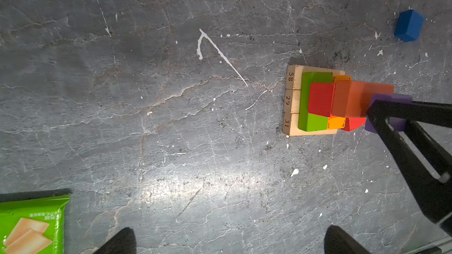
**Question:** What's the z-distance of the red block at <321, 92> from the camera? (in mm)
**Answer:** 190 mm

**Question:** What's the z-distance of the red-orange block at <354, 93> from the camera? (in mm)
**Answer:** 165 mm

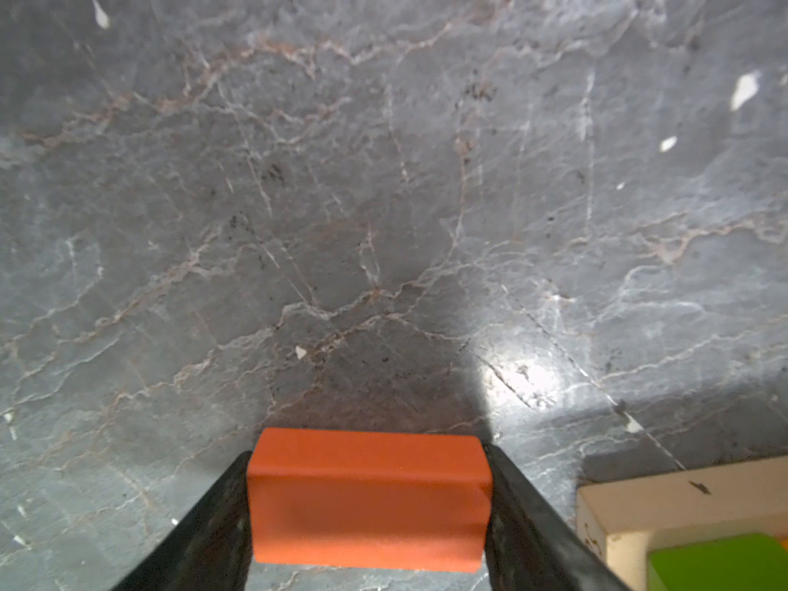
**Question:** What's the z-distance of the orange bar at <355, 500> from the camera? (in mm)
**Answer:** 81 mm

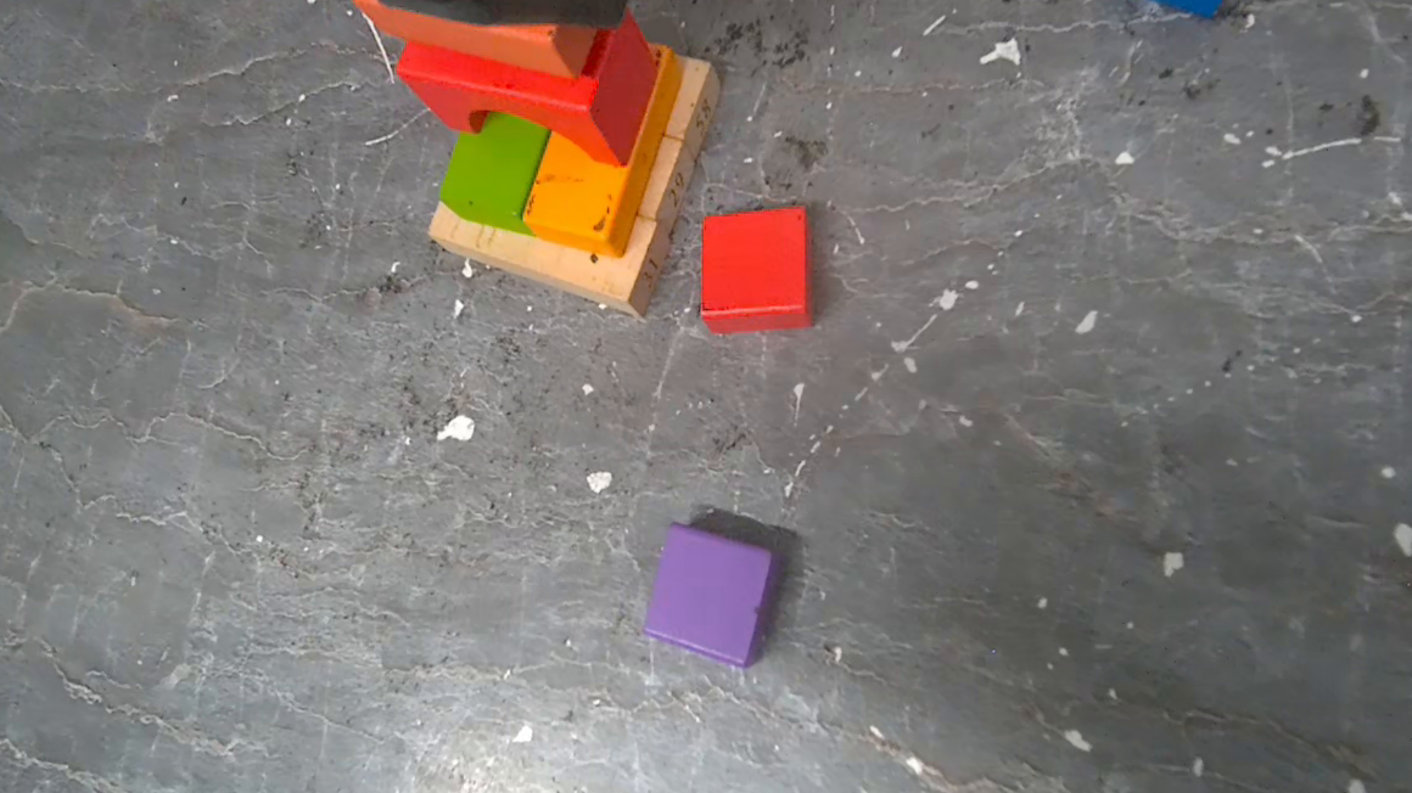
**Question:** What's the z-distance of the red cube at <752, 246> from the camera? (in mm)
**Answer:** 233 mm

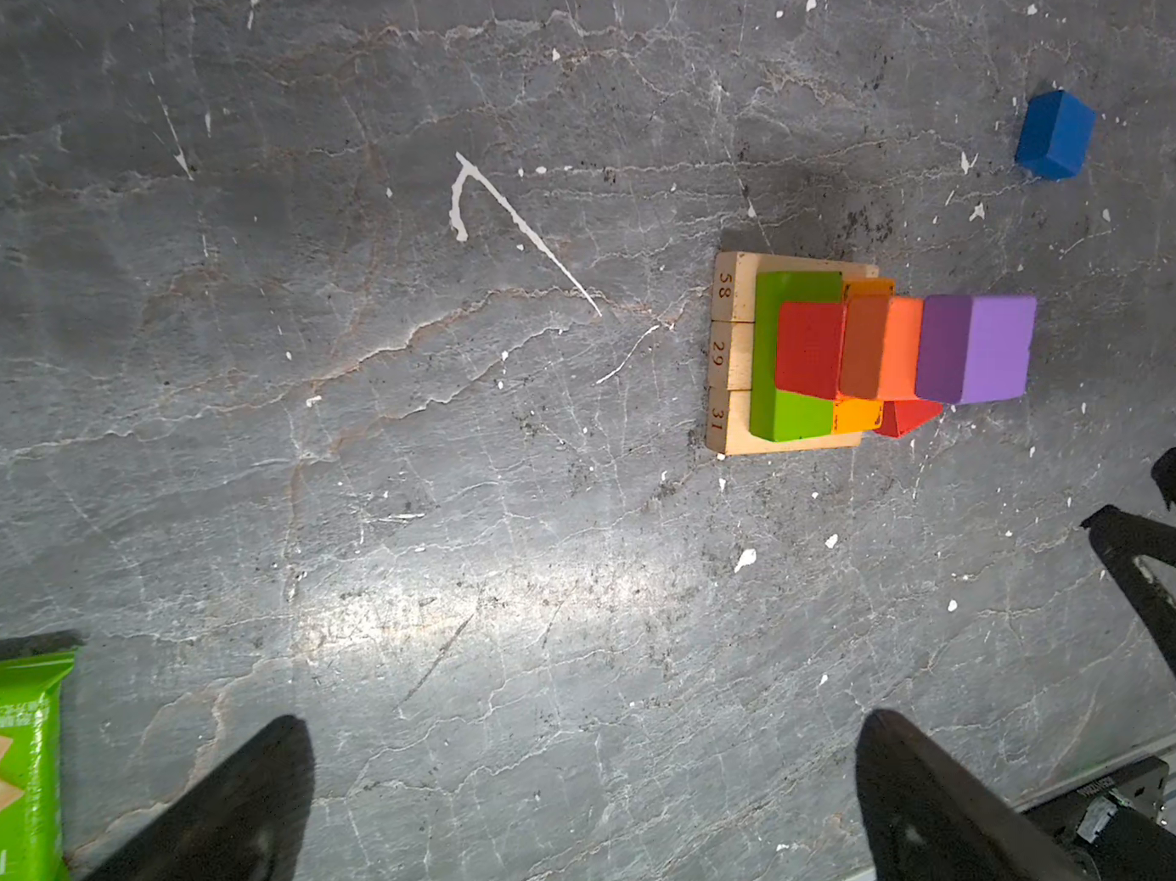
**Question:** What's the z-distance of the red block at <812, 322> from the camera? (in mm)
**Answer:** 193 mm

